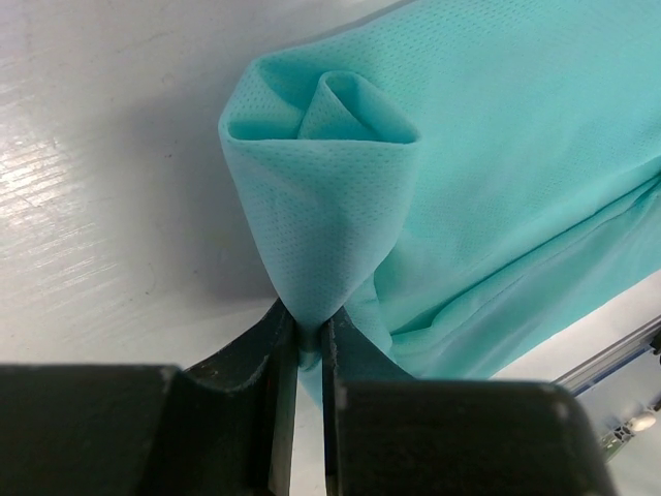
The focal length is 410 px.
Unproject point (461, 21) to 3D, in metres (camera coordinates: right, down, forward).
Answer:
(0.036, -0.062, 0.108)

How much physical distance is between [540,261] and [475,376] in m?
0.086

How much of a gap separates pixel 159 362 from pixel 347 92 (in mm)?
110

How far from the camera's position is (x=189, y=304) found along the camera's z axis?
0.434ft

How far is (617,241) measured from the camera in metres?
0.225

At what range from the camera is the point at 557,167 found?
0.166 metres

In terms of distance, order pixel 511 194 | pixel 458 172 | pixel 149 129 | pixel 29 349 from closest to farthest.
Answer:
pixel 149 129 → pixel 29 349 → pixel 458 172 → pixel 511 194

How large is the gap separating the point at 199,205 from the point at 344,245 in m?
0.042

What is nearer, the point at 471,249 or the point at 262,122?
the point at 262,122

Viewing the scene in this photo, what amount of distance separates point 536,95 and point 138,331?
155 mm

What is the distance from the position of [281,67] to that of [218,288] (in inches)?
2.83

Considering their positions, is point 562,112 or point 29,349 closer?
point 29,349

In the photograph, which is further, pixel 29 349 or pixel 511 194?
pixel 511 194

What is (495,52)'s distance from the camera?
0.119 meters

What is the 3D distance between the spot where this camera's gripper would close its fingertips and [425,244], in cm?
4.9

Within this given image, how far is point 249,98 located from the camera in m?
0.098

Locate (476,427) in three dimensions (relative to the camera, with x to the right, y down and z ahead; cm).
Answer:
(1.1, 1.4, 3.1)

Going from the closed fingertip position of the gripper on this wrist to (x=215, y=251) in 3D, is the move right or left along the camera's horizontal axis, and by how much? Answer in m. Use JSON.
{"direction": "left", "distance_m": 0.029}

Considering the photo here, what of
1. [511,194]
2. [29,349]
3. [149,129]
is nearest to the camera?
[149,129]

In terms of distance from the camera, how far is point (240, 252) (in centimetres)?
12.8

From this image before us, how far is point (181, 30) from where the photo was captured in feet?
0.278

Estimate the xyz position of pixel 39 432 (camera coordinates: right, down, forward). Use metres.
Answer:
(-0.022, 0.014, 0.031)

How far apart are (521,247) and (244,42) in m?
0.163

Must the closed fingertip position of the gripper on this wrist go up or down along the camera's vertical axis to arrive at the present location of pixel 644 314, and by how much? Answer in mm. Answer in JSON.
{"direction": "down", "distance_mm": 43}

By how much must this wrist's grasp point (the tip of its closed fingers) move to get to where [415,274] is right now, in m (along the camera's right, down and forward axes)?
(0.042, -0.008, 0.017)

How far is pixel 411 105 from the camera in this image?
0.118 m

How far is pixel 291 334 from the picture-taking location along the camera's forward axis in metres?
0.115
